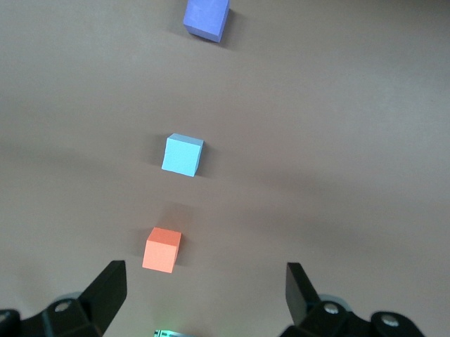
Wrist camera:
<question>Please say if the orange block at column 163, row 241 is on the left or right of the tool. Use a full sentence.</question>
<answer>To line up with the orange block at column 163, row 241, the gripper must shift left.</answer>
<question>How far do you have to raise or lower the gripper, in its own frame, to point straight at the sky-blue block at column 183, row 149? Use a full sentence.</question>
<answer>In the gripper frame, the vertical correction needed to align with the sky-blue block at column 183, row 149 is 5.9 cm up.</answer>
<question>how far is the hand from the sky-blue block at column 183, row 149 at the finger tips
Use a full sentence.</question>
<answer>The sky-blue block at column 183, row 149 is located 33.5 cm from the end effector's fingertips.</answer>
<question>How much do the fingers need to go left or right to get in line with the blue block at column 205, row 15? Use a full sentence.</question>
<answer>The left-right offset of the blue block at column 205, row 15 with respect to the end effector is 1.9 cm left.</answer>
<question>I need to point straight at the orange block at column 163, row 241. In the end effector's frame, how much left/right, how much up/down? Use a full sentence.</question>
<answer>In the gripper frame, pointing the fingers straight at the orange block at column 163, row 241 calls for a shift of 11.2 cm left and 12.8 cm down.</answer>
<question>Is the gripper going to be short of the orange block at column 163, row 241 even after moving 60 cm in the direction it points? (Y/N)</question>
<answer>N</answer>
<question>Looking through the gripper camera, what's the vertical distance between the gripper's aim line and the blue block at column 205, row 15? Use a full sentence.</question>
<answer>In the wrist camera image, the vertical offset of the blue block at column 205, row 15 from the gripper's pointing line is 26.9 cm up.</answer>
